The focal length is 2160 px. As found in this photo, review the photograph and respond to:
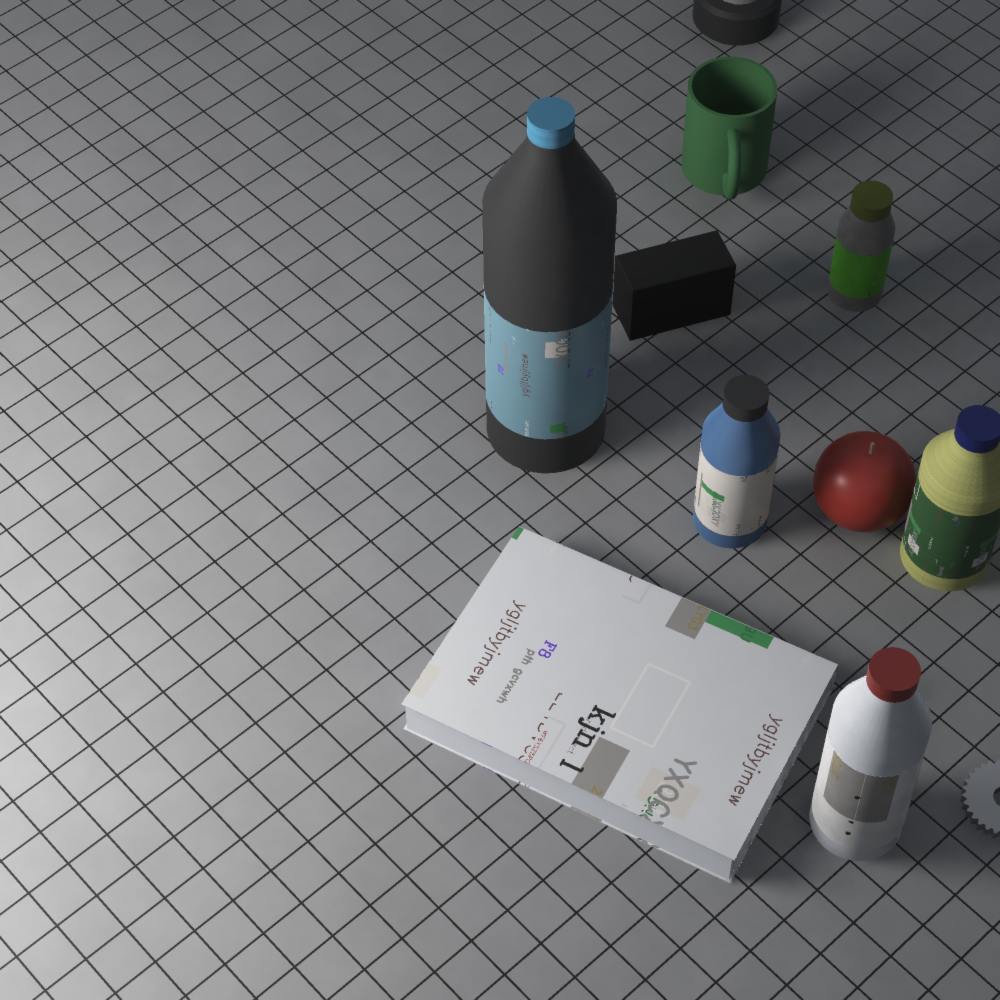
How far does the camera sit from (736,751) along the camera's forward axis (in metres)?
1.388

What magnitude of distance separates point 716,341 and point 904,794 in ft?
1.466

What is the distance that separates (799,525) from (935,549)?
4.26 inches

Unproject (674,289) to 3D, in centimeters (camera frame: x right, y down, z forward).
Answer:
(13.0, -15.7, 160.9)

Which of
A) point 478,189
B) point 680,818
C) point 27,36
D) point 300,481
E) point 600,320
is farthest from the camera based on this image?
point 27,36

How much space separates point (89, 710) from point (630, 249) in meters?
0.566

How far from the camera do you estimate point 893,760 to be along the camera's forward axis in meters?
1.275

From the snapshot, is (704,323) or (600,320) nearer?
(600,320)

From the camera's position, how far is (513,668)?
1.427 meters

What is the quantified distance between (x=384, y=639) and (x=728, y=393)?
28.9 centimetres

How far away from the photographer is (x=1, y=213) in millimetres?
1726

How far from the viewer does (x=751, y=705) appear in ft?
4.622

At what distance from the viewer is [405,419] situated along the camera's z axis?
1596mm

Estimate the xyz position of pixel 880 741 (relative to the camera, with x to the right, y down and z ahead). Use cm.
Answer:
(22.4, 14.2, 126.9)

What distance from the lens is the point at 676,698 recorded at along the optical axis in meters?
1.412

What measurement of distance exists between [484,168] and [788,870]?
2.170 ft

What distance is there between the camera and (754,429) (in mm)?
1435

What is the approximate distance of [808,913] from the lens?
4.446ft

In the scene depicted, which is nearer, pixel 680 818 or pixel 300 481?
pixel 680 818

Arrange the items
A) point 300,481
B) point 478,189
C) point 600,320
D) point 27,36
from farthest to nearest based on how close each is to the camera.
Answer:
point 27,36, point 478,189, point 300,481, point 600,320

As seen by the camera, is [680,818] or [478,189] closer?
[680,818]

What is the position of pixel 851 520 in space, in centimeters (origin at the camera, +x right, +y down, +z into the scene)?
(24.4, 1.4, 149.7)

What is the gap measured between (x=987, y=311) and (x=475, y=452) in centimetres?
41.5
